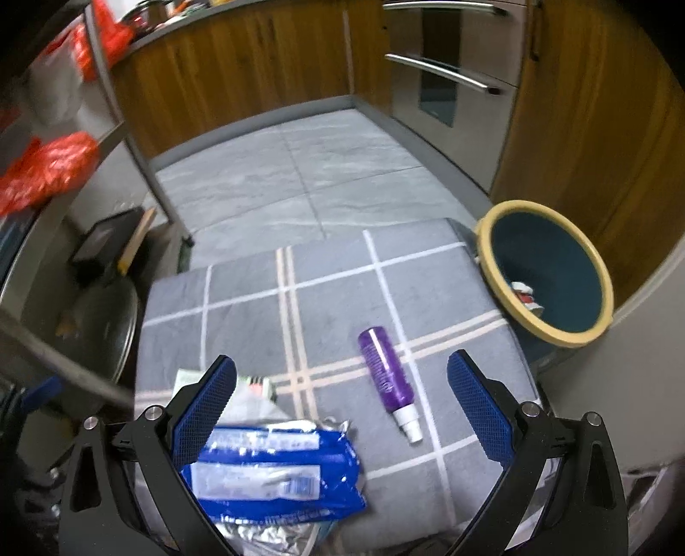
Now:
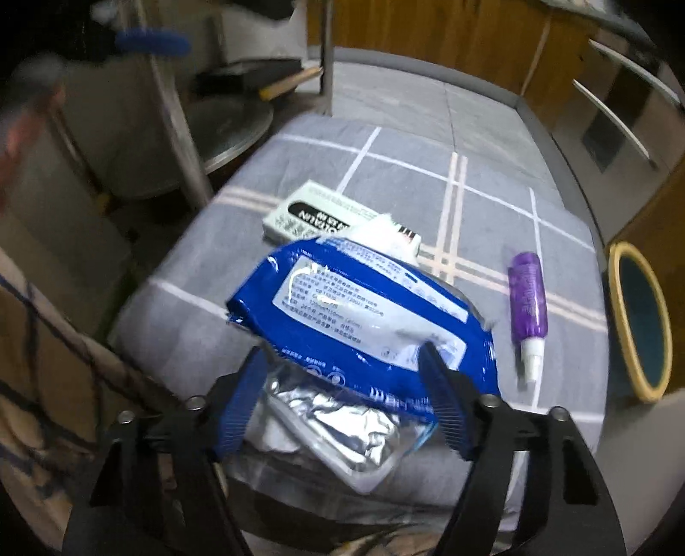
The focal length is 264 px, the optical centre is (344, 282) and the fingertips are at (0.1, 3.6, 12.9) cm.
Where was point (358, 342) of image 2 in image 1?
[248, 496]
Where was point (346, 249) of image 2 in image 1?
[213, 441]
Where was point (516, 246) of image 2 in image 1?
[365, 316]
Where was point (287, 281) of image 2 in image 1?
[193, 482]
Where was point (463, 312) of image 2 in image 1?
[314, 437]
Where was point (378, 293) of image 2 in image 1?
[242, 464]
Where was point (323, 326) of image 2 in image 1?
[226, 496]
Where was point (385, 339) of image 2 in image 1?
[261, 490]
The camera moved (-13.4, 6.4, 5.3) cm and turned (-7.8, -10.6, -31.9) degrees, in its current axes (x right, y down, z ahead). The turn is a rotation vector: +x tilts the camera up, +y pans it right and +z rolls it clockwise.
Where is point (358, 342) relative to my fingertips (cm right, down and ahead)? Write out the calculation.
Same point in image 1: (248, 496)
Lens distortion: too large to triangulate
Depth by eye ≈ 14.1 cm
Right of the camera = (x - centre x) × depth / focal length = (358 - 344) × 14.1 / 264 = 0.7 cm
Down from the camera = (y - centre y) × depth / focal length = (342 - 282) × 14.1 / 264 = 3.2 cm
Offset = (right, down, depth) - fingertips = (0.7, 3.2, 14.1) - (0.1, 3.6, 12.9) = (0.6, -0.4, 1.2) cm
Between the fingers? maybe
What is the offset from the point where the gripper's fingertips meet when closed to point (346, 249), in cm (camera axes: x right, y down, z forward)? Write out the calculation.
Same point in image 1: (213, 441)
Lens distortion: too large to triangulate
Depth by eye ≈ 16.8 cm
Right of the camera = (x - centre x) × depth / focal length = (346 - 344) × 16.8 / 264 = 0.1 cm
Down from the camera = (y - centre y) × depth / focal length = (249 - 282) × 16.8 / 264 = -2.1 cm
Offset = (right, down, depth) - fingertips = (0.1, -2.1, 16.8) - (0.1, 3.6, 12.9) = (0.0, -5.7, 3.9) cm
Between the fingers? no
